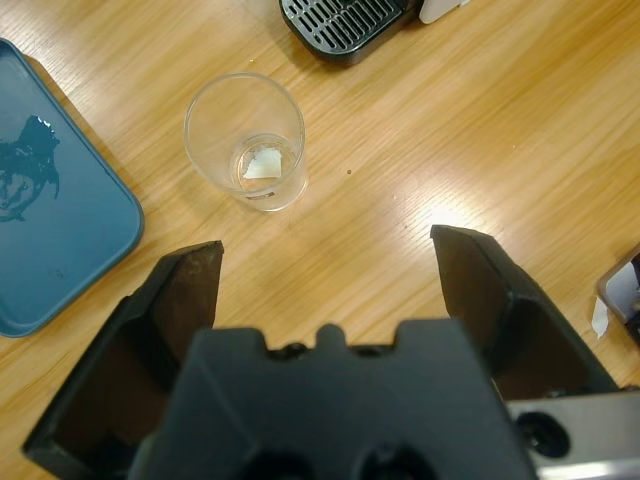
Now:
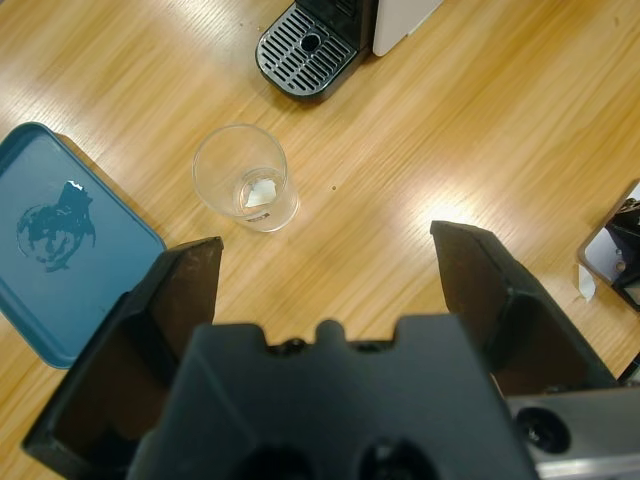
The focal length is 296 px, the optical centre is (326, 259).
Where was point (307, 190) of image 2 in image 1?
[318, 169]
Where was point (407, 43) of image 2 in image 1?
[458, 15]
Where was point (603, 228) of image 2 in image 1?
[629, 262]
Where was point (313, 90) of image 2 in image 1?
[343, 49]
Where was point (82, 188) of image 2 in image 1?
[49, 126]
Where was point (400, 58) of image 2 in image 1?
[447, 30]
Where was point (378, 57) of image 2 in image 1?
[423, 24]
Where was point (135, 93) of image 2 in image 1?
[125, 18]
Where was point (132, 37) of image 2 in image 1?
out of view
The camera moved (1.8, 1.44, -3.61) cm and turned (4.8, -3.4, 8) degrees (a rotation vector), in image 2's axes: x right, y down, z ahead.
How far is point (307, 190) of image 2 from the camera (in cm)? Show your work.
In image 1: (318, 169)
Lens distortion: small
Corrected for the turn = (318, 169) rotated by (-4.8, 3.4, -8) degrees = (325, 196)
Shift in x = 325 - 307 = 18 px
Pixels from centre = 325 - 326 = -1 px
Depth = (focal length * move right - pixels from centre * move ahead) / shift = (296 * 1.8 - (-1) * (-3.61)) / 18 = (532.8 - 3.61) / 18 = 529.19 / 18 = 29.4 cm
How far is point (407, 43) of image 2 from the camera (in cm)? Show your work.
In image 1: (458, 15)
Lens distortion: small
Corrected for the turn = (458, 15) rotated by (-4.8, 3.4, -8) degrees = (438, 33)
Shift in x = 438 - 407 = 31 px
Pixels from centre = 438 - 326 = 112 px
Depth = (focal length * move right - pixels from centre * move ahead) / shift = (296 * 1.8 - 112 * (-3.61)) / 31 = (532.8 - (-404.32)) / 31 = 937.12 / 31 = 30.2 cm
